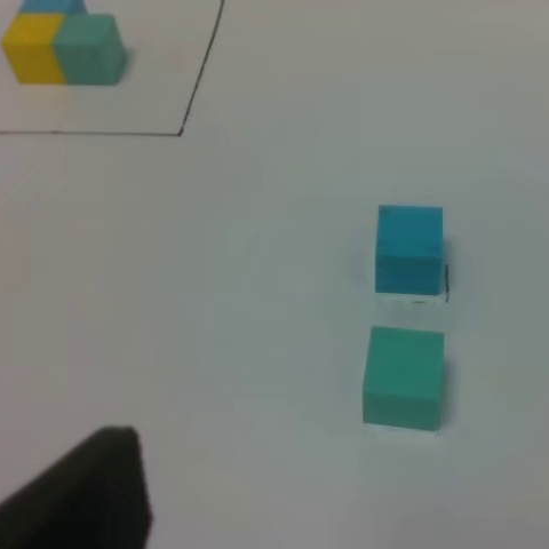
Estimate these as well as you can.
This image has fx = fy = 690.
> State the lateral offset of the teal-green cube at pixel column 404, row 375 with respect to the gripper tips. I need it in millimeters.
26 mm to the right
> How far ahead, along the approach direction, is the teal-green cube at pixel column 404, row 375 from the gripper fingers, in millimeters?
218 mm
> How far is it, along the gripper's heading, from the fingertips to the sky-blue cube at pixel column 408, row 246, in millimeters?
291 mm
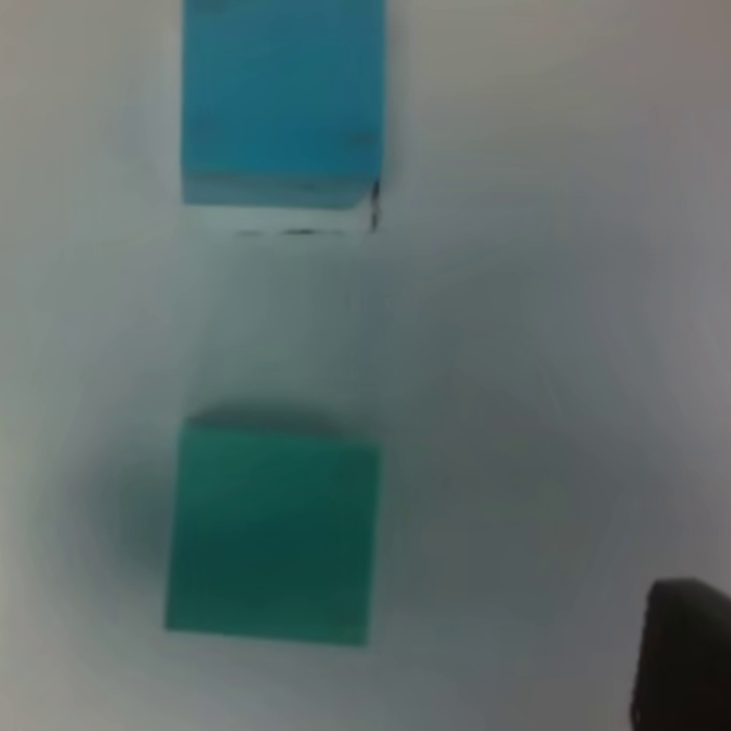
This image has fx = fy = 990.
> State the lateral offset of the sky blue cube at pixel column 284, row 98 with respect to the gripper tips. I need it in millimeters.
12 mm to the right
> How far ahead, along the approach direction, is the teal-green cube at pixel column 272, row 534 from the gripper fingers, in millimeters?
70 mm
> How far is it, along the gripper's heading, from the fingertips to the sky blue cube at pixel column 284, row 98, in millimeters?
104 mm
